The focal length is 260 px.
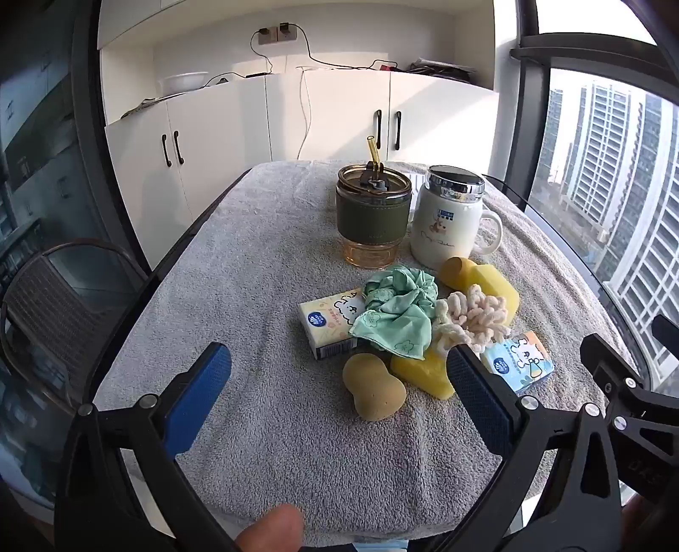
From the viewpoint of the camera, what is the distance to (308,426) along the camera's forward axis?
17.9cm

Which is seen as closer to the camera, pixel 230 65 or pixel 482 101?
pixel 482 101

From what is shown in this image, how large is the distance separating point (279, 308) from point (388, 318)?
12.4 centimetres

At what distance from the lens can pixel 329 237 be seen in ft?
1.270

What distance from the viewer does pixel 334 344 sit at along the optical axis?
0.220 metres

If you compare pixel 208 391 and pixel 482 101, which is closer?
pixel 208 391

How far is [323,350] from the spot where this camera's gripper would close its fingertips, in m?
0.095

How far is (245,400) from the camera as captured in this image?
0.636 feet

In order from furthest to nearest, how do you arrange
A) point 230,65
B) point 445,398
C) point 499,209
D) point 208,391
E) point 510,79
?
point 230,65, point 510,79, point 499,209, point 445,398, point 208,391

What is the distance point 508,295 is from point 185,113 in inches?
39.52

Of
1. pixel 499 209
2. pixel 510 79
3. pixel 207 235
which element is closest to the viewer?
pixel 207 235

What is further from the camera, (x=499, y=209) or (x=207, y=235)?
(x=499, y=209)

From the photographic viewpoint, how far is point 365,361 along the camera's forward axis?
0.642ft

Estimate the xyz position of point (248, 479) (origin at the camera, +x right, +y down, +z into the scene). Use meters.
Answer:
(-0.066, 0.154, 0.140)

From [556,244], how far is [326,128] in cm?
70.6

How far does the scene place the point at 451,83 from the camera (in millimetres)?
608

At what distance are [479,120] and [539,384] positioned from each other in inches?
32.64

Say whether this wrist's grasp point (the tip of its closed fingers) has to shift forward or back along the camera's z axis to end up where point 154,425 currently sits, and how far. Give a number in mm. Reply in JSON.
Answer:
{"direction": "back", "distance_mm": 78}

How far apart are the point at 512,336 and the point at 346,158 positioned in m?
0.730

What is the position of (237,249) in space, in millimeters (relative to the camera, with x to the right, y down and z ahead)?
(-147, -32, 368)

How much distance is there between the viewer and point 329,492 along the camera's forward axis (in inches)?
5.34

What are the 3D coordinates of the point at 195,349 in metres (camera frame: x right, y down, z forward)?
(-0.145, 0.080, 0.233)

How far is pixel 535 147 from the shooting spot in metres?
0.631

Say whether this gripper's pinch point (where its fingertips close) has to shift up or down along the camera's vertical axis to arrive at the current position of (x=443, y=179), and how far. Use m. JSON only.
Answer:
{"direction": "up", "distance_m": 0.137}

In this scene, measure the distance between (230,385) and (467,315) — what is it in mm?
215

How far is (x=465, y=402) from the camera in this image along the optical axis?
3.30 inches

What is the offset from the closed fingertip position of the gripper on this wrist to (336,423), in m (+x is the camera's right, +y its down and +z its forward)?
(0.000, 0.084, 0.050)
